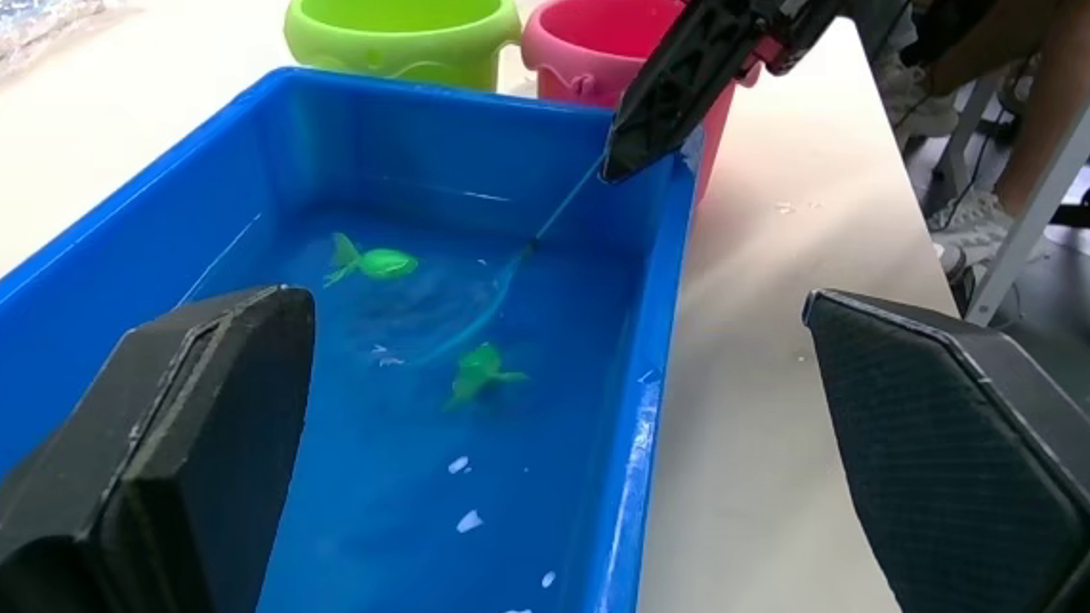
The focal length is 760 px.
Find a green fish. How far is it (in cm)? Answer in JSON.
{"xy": [378, 264], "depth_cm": 33.5}
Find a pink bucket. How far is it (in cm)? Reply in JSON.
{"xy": [607, 25], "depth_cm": 41.2}
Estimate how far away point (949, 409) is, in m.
0.07
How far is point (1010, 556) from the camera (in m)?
0.06
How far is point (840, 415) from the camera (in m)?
0.09
